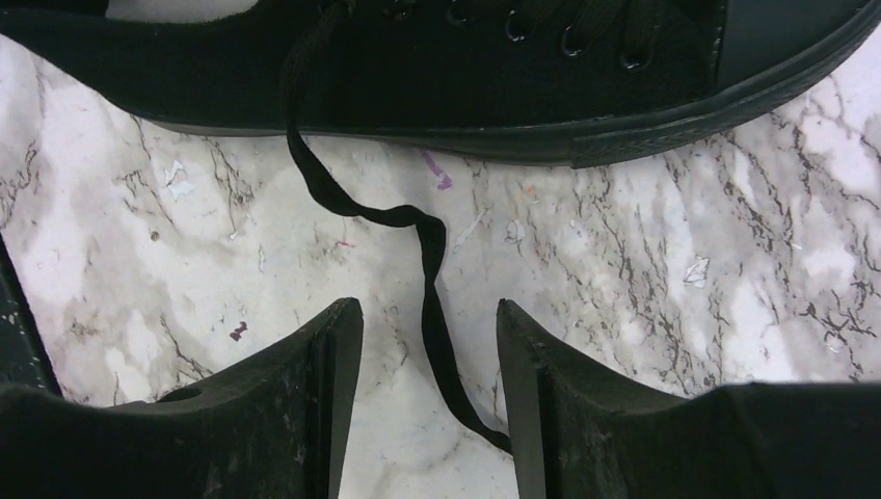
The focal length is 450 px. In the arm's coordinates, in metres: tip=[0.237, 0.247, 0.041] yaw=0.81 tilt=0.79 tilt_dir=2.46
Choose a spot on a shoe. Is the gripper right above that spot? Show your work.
Shoe: pixel (579, 82)
Going straight down, the gripper lands at: (436, 293)
Offset right in the image ~ 0.046 m
Offset up in the image ~ 0.068 m
Image right, in the arm's axes = (cos(yaw), sin(yaw)) = (cos(0.81), sin(0.81)) = (0.689, 0.724)
Image up, in the arm's axes = (-sin(yaw), cos(yaw)) = (-0.724, 0.689)
Move = offset right * image right + offset up * image up = 0.046 * (0.689, 0.724) + 0.068 * (-0.724, 0.689) = (-0.018, 0.080) m
Goal = tip + move = (0.237, 0.247) + (-0.018, 0.080) = (0.219, 0.327) m
Length of the move = sqrt((-0.018)**2 + 0.080**2) = 0.082 m
Lined up (within 0.02 m)? 0.082 >= 0.02, so no
